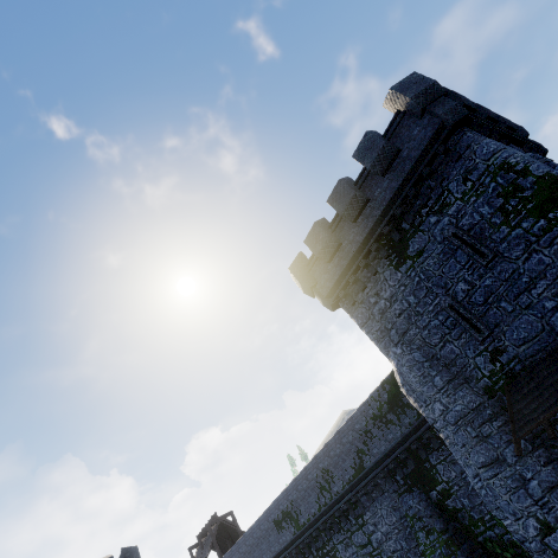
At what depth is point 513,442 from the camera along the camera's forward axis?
14093 mm

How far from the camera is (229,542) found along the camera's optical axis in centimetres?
4135

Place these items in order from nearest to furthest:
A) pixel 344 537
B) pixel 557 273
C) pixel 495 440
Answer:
pixel 557 273, pixel 495 440, pixel 344 537

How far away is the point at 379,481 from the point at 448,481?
4.18m

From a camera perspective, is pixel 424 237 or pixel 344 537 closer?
pixel 424 237

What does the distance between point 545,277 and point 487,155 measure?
478 cm

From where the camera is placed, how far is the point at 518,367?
14687mm

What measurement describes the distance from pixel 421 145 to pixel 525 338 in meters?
8.19

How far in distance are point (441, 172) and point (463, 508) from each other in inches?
619

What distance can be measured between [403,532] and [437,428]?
9.51m

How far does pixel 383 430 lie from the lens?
22.1 m

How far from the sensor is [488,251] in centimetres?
1487

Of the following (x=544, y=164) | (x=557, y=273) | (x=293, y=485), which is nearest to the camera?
(x=557, y=273)

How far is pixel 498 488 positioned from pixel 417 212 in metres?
10.4

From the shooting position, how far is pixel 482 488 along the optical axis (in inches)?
592

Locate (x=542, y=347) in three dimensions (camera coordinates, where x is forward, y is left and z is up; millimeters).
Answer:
(14109, -8814, -2190)

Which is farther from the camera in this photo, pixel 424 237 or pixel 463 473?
pixel 463 473

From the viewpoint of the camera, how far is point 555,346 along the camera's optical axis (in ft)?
45.4

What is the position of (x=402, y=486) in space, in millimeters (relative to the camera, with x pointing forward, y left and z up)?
(22149, -6400, -10888)

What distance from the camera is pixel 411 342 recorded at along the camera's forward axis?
1754 centimetres

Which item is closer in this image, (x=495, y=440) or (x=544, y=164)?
(x=495, y=440)

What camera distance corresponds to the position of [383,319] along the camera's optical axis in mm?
18484

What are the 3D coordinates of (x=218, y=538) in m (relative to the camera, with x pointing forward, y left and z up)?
(41.40, 6.59, -26.53)
